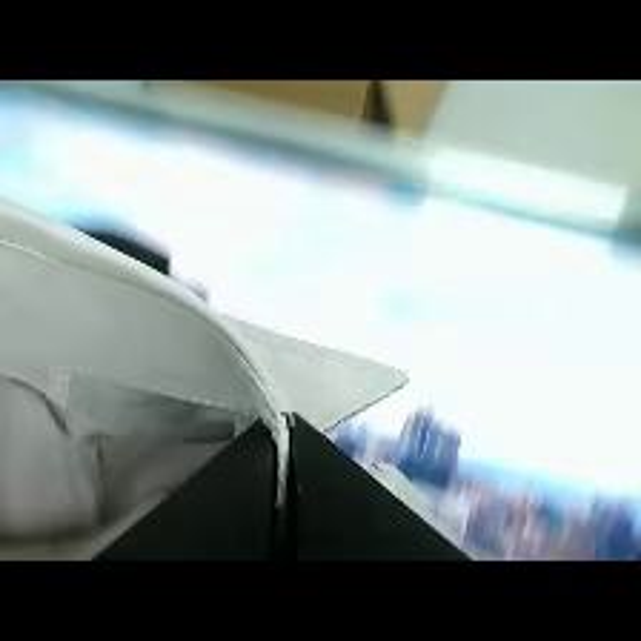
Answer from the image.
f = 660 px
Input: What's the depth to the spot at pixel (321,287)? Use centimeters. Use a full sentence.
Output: Measured from the camera, the spot at pixel (321,287) is 95.7 centimeters away.
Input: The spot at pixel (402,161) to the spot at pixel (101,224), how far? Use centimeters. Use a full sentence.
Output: The vector from the spot at pixel (402,161) to the spot at pixel (101,224) has a length of 53.9 centimeters.
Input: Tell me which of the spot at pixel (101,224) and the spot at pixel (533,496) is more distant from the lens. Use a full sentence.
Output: Of the spot at pixel (101,224) and the spot at pixel (533,496), the one sitting further away is the spot at pixel (101,224).
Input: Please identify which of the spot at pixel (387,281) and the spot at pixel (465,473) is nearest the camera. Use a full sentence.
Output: Of the spot at pixel (387,281) and the spot at pixel (465,473), the camera is closer to the spot at pixel (465,473).
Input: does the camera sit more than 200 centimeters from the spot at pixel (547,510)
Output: nope
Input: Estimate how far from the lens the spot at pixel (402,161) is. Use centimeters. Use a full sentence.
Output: Seen from the camera, the spot at pixel (402,161) lies at a depth of 117.8 centimeters.
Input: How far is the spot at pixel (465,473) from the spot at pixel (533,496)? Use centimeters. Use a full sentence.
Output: Measured point to point, the spot at pixel (465,473) and the spot at pixel (533,496) are 7.8 centimeters apart.
